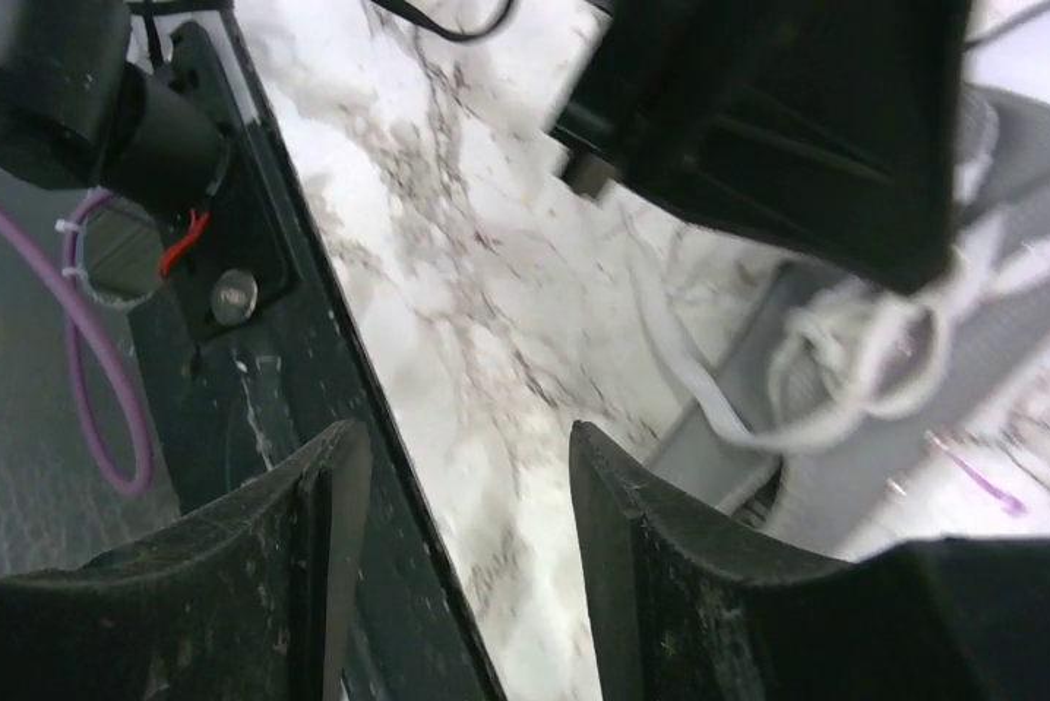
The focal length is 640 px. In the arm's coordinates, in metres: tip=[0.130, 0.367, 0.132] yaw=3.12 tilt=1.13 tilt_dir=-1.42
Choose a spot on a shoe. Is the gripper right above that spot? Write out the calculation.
Shoe: pixel (1037, 192)
Spot straight below the gripper: (581, 464)
Error right in the picture ≈ 0.146 m
Error up in the picture ≈ 0.068 m
Picture right, in the arm's axes = (cos(yaw), sin(yaw)) = (cos(3.12), sin(3.12)) = (-1.000, 0.022)
Picture up, in the arm's axes = (-sin(yaw), cos(yaw)) = (-0.022, -1.000)
Move = error right × picture right + error up × picture up = 0.146 × (-1.000, 0.022) + 0.068 × (-0.022, -1.000) = (-0.147, -0.065) m
New position = tip + move = (0.130, 0.367) + (-0.147, -0.065) = (-0.017, 0.302) m
Length of the move = √((-0.147)² + (-0.065)²) = 0.161 m
Lined up (within 0.02 m)? 0.161 ≥ 0.02, so no
